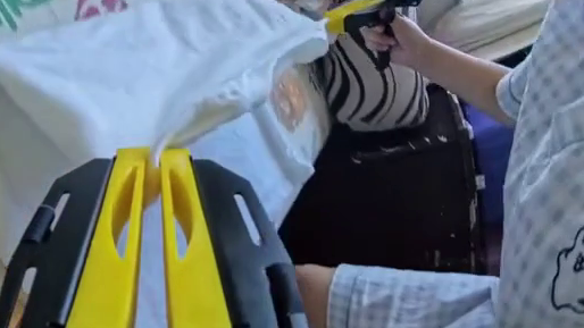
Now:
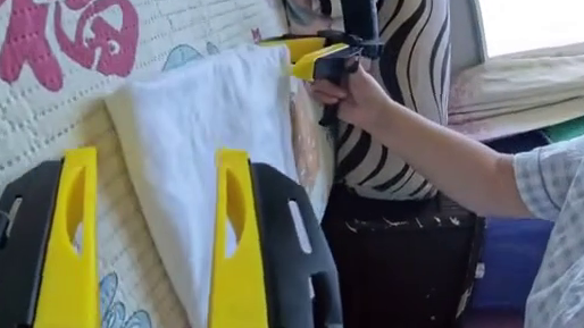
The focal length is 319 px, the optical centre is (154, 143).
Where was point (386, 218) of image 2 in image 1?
[383, 147]
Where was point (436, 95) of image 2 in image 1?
hidden
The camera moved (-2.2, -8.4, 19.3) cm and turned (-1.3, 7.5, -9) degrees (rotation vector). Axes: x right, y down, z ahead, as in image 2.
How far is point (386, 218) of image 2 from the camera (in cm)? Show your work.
Same point in image 1: (383, 147)
Lens distortion: too large to triangulate
Depth by eye ≈ 59.3 cm
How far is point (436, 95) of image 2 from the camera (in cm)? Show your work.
Same point in image 1: hidden, so can't triangulate
Depth by eye ≈ 49.3 cm
